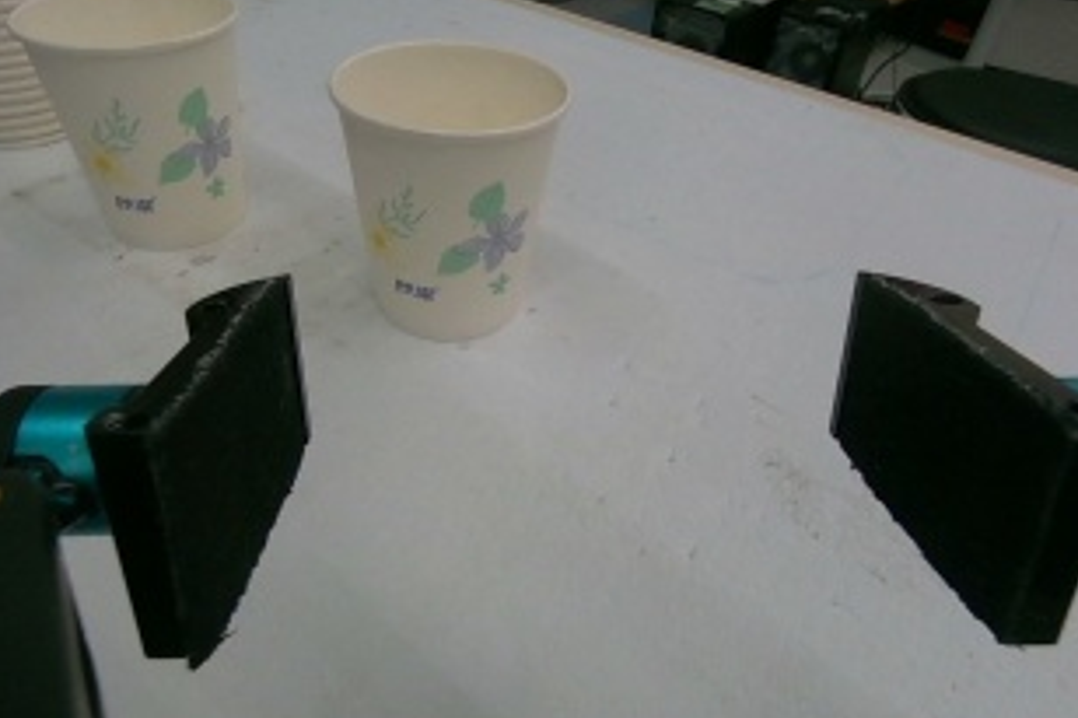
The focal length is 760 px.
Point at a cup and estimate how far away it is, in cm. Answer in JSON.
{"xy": [453, 110], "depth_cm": 26.2}
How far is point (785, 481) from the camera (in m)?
0.225
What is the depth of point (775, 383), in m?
0.257
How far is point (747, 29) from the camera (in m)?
1.569
